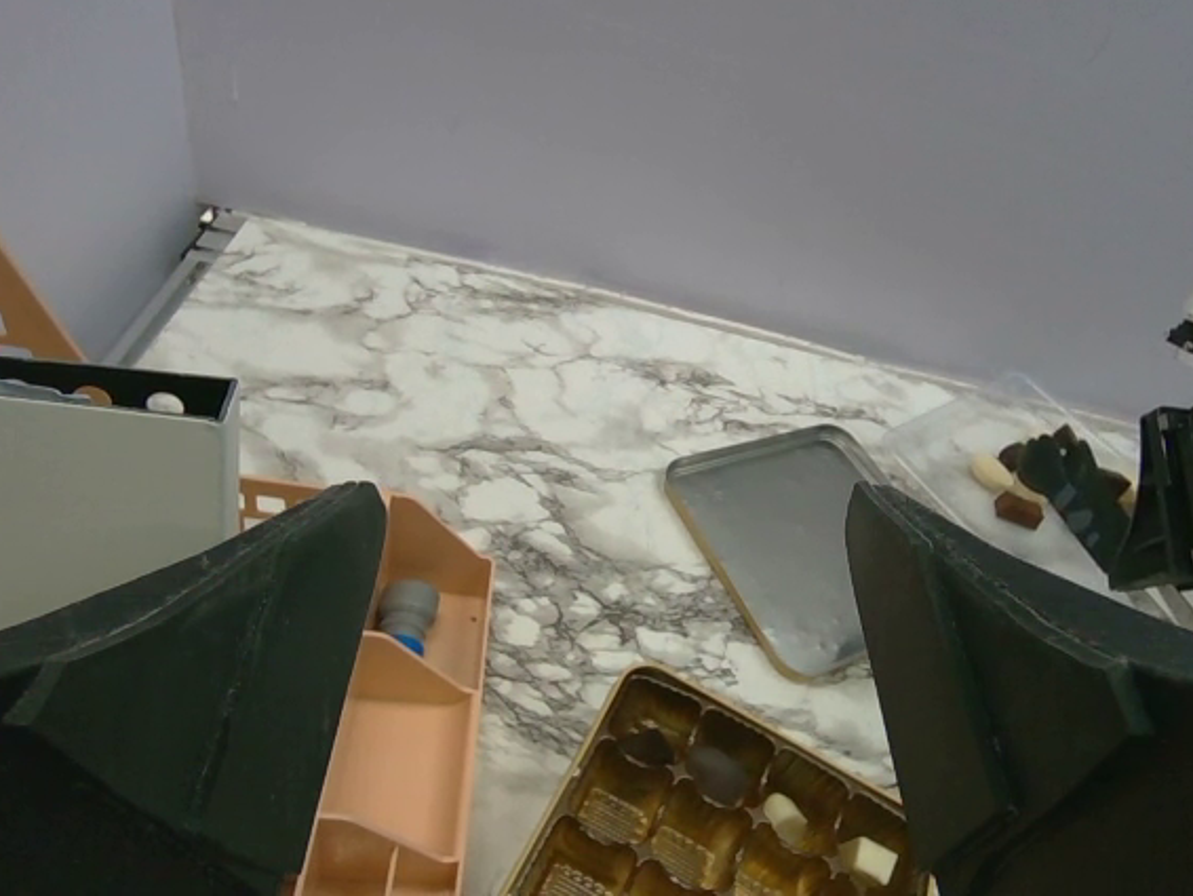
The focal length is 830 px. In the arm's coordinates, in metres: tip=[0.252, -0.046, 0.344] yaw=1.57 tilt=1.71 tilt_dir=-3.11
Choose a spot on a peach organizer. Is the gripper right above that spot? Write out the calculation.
Peach organizer: at (386, 854)
Spot straight below the gripper: below the picture
Gap right in the picture ≈ -0.032 m
Gap up in the picture ≈ 0.031 m
Picture right, in the arm's axes = (cos(yaw), sin(yaw)) = (cos(1.57), sin(1.57)) = (0.001, 1.000)
Picture up, in the arm's axes = (-sin(yaw), cos(yaw)) = (-1.000, 0.001)
Move = gap right × picture right + gap up × picture up = -0.032 × (0.001, 1.000) + 0.031 × (-1.000, 0.001) = (-0.031, -0.032) m
Goal = tip + move = (0.252, -0.046) + (-0.031, -0.032) = (0.221, -0.078) m
Distance to move = √((-0.031)² + (-0.032)²) = 0.045 m
Lined up (within 0.02 m)? 0.045 ≥ 0.02, so no
